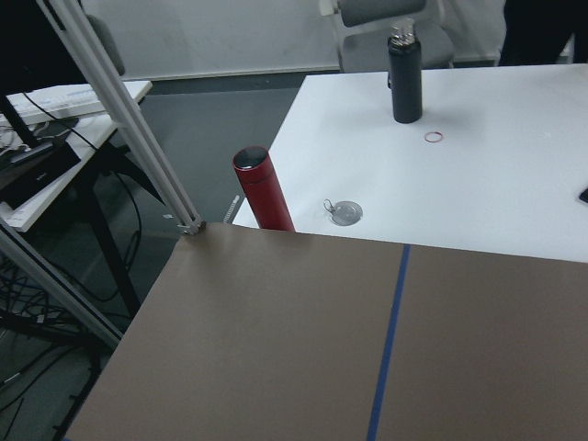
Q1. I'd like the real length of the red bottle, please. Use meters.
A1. roughly 0.144 m

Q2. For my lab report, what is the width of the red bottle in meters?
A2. roughly 0.053 m

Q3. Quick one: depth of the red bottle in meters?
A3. roughly 0.622 m

